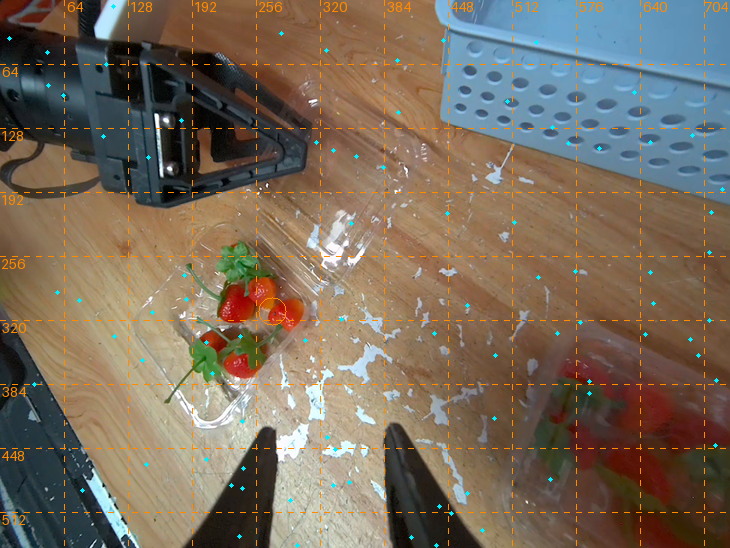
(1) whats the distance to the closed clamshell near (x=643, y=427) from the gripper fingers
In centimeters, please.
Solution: The closed clamshell near (x=643, y=427) is 19.2 cm away.
